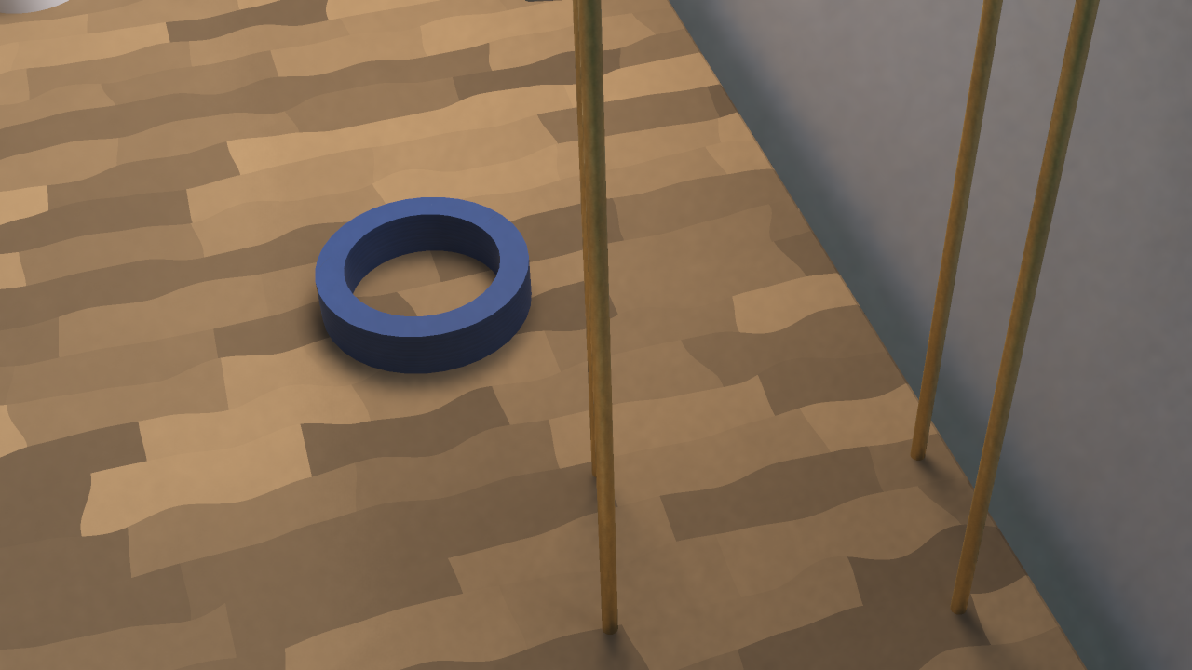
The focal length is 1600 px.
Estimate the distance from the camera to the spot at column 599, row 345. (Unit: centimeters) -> About 53.5 centimetres.
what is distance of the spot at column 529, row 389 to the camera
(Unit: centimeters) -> About 74.8 centimetres.
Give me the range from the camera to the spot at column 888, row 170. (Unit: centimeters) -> About 77.8 centimetres.
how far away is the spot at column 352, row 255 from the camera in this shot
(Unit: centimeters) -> About 79.1 centimetres.
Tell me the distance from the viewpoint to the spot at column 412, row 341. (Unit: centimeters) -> About 74.3 centimetres.
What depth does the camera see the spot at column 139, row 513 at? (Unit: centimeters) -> About 69.9 centimetres.
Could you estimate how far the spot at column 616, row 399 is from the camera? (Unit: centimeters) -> About 74.2 centimetres.
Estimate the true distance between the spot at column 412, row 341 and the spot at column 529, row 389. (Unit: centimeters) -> About 5.9 centimetres.
